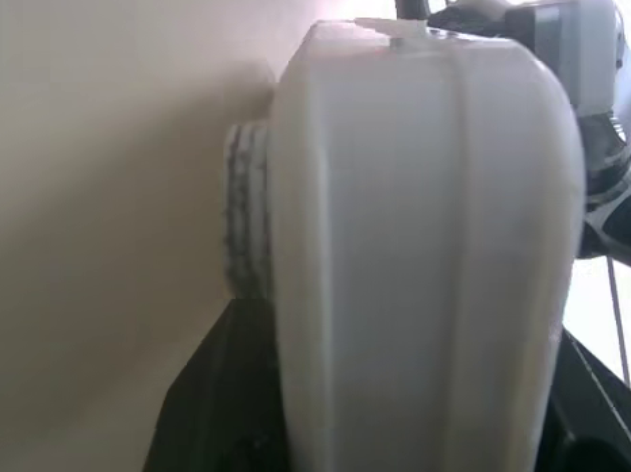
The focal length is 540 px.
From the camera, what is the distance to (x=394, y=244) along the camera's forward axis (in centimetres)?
5.7

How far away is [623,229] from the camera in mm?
362

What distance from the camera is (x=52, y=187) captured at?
0.297 ft

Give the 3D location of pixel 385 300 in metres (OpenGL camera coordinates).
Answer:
(0.007, -0.007, -0.057)

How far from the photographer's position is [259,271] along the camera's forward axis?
6.6cm

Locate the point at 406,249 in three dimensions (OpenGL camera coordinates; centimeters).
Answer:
(1.0, -0.1, -5.7)

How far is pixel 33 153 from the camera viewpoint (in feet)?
0.289

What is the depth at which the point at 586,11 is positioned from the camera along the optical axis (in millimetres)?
197

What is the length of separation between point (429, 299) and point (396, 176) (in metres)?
0.014

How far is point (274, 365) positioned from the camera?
0.217 feet

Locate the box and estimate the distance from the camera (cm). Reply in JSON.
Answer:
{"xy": [417, 288], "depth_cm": 5.8}

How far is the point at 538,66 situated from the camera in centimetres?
6.1

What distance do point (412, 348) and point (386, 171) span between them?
1.9cm

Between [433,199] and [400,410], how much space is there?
0.076 ft
